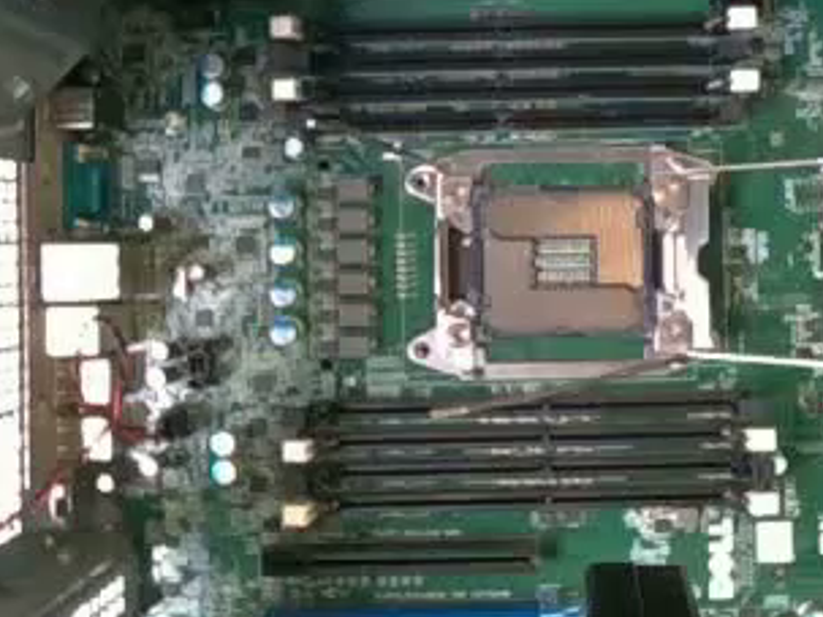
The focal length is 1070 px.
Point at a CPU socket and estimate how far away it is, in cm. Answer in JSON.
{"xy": [571, 278], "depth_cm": 35.7}
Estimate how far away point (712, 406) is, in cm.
35.4
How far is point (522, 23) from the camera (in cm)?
36.0
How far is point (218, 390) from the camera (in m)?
0.36
